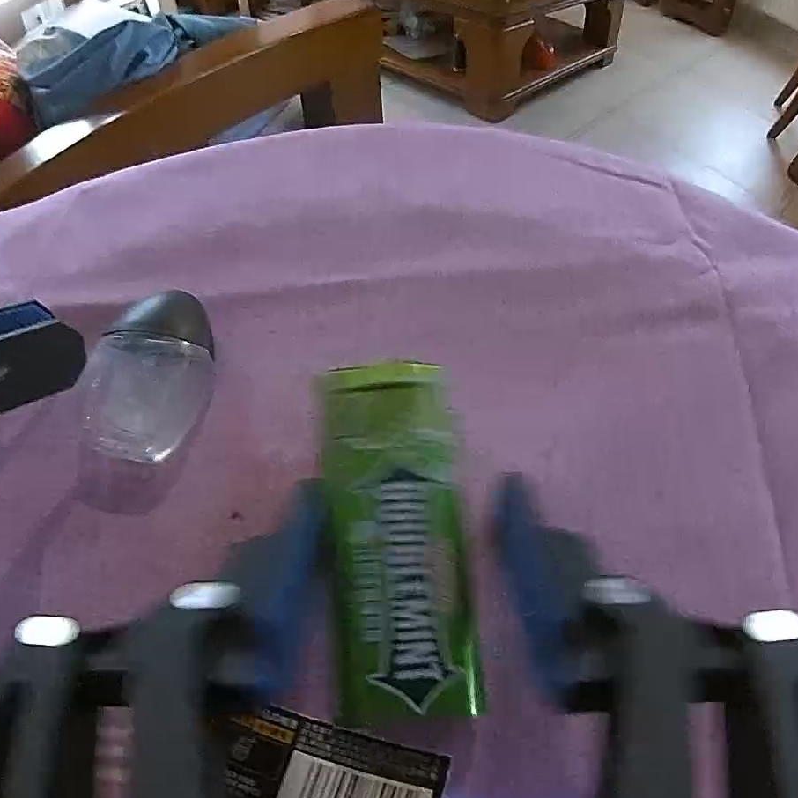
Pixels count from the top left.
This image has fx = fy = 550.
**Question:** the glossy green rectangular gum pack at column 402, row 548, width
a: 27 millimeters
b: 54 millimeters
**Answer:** a

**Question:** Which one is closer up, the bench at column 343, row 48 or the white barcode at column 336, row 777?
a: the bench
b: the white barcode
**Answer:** b

